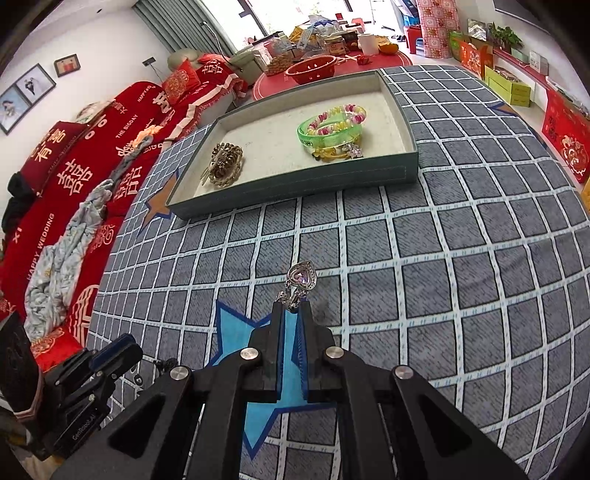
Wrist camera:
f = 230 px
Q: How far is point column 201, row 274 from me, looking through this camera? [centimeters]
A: 22.7 centimeters, roughly.
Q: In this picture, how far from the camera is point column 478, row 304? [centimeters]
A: Estimated at 11.0 centimeters.
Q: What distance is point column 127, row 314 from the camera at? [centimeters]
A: About 25.9 centimeters.
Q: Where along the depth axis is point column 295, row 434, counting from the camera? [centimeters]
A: About 12.1 centimeters from the camera.
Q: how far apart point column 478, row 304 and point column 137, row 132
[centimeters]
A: About 209.0 centimeters.
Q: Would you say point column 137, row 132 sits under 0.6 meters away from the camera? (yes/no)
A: no
